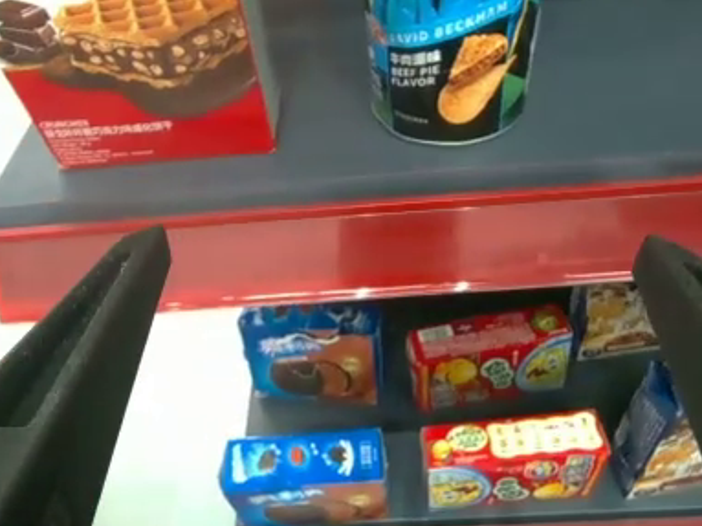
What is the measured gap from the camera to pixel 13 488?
7.0 cm

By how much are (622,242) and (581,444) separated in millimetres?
296

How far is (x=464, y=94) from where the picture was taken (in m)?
0.229

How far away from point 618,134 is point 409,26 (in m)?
0.097

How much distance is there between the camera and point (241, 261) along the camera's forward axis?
24.4cm

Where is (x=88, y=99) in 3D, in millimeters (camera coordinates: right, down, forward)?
(-101, -63, 234)

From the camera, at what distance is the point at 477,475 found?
19.11 inches

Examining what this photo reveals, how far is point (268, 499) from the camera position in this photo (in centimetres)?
48.5

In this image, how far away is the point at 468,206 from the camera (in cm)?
23.0

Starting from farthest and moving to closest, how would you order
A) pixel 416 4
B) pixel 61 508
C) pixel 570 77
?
pixel 570 77 → pixel 416 4 → pixel 61 508

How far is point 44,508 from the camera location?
7.6 centimetres

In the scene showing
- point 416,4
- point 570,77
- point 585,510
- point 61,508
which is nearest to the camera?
point 61,508

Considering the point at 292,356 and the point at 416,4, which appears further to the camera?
the point at 292,356

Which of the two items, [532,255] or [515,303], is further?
[515,303]

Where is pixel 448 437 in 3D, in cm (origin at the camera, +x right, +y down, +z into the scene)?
(8.0, 14.4, 48.9)

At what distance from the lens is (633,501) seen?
0.505 metres

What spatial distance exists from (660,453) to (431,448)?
0.591 ft

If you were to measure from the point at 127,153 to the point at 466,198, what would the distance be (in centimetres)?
14.1

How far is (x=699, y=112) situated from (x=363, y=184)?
0.467 ft

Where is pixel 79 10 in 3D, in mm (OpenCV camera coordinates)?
(-93, -87, 208)

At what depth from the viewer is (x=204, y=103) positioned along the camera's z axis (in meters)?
0.236

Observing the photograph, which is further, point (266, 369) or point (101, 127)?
point (266, 369)

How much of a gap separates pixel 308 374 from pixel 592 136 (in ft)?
1.317
